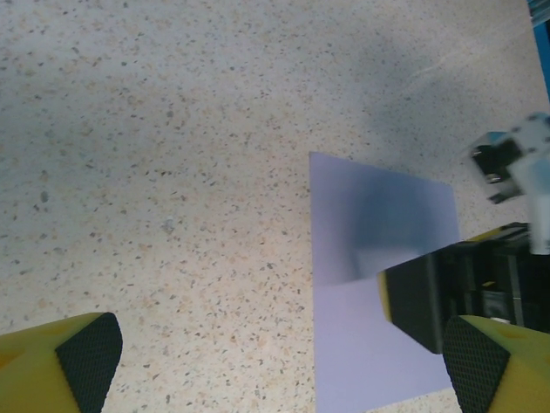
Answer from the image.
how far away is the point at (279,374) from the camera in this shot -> 221 mm
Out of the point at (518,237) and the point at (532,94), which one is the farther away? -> The point at (532,94)
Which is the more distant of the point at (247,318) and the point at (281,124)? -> The point at (281,124)
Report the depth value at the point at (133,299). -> 184 mm
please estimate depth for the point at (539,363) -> 64 mm
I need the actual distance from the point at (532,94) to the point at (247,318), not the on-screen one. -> 600 mm
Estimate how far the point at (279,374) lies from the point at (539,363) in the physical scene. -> 182 mm
